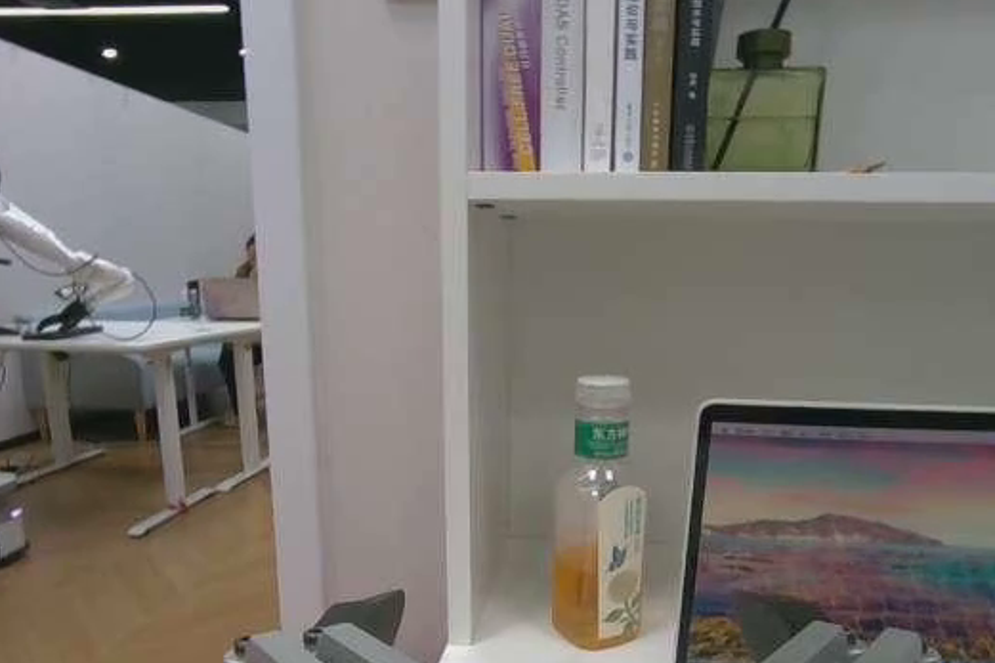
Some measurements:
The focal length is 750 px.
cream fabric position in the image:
not in this picture
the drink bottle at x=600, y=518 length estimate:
8.1 inches
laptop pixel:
x=931, y=577
